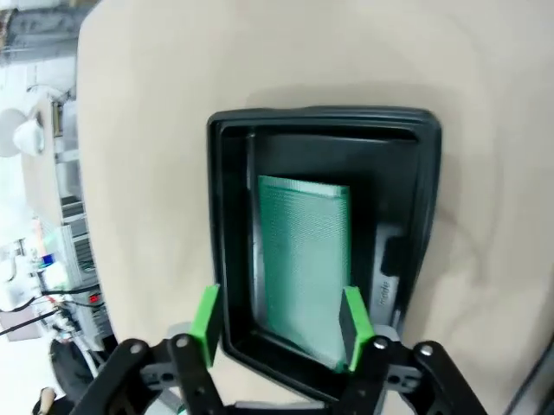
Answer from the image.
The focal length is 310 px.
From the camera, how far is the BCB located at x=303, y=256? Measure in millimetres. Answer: ~194 mm
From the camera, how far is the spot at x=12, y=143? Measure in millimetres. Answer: ~1124 mm
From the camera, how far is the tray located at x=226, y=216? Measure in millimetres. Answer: ~208 mm
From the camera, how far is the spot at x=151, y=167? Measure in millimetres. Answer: ~296 mm
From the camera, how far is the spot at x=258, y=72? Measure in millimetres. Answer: ~195 mm
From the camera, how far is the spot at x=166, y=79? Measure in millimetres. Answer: ~254 mm
